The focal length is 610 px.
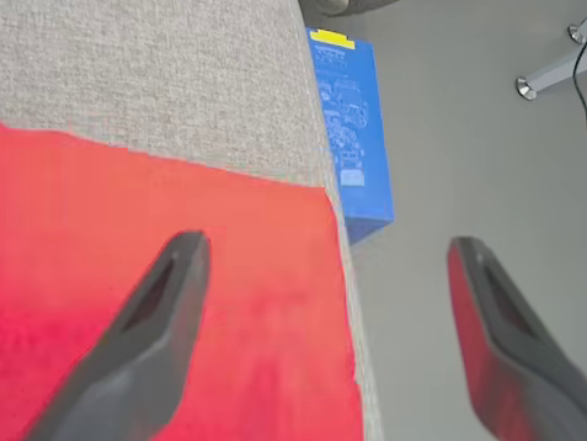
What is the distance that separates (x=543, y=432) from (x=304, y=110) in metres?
0.240

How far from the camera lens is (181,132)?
24.9 centimetres

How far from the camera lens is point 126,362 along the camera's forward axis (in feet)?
0.265

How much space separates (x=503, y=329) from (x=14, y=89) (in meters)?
0.196

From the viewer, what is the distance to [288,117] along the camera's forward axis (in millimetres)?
290

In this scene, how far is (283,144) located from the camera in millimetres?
281

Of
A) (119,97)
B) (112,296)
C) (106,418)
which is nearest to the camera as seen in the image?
(106,418)

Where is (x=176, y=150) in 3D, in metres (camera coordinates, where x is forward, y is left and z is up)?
(0.245, 0.048, 0.028)

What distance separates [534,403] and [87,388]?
5.6 cm

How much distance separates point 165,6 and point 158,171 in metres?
0.088

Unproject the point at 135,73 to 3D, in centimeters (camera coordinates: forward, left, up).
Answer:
(24.8, 6.5, 6.1)

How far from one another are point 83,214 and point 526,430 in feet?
0.546

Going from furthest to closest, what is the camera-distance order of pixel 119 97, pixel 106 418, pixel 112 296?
pixel 119 97 > pixel 112 296 > pixel 106 418

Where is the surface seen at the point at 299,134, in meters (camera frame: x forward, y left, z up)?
(0.290, -0.002, 0.041)

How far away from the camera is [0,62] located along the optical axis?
217 mm

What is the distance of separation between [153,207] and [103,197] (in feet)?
0.059

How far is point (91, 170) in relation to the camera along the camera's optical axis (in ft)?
0.704

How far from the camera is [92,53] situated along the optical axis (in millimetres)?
240

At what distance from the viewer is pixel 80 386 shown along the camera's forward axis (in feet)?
0.252

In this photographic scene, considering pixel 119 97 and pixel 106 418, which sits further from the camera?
pixel 119 97

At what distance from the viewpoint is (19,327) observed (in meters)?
0.187

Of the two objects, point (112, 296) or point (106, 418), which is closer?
point (106, 418)
